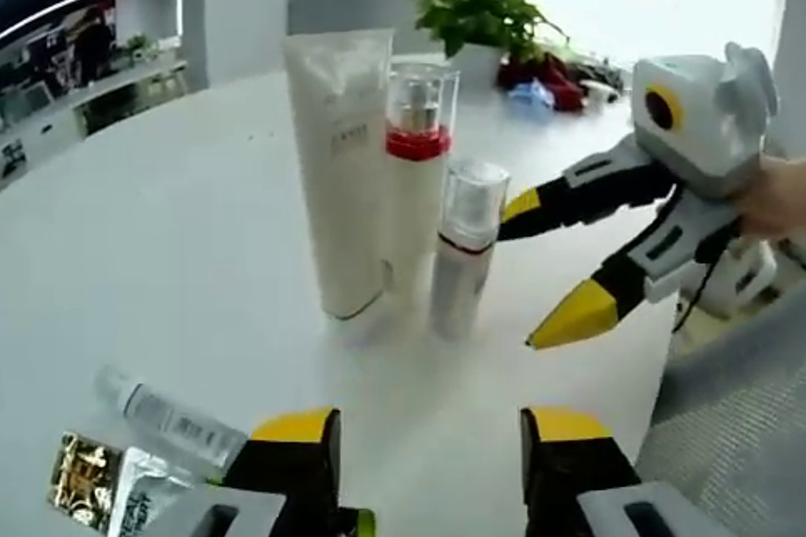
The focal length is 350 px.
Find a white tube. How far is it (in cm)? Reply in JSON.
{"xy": [339, 70], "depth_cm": 12.5}
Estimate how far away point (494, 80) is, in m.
0.868
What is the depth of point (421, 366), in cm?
22.5
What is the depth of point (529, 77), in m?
0.833
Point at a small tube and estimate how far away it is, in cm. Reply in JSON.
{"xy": [476, 184], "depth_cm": 17.2}
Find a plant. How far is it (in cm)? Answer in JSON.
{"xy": [488, 9], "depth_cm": 73.2}
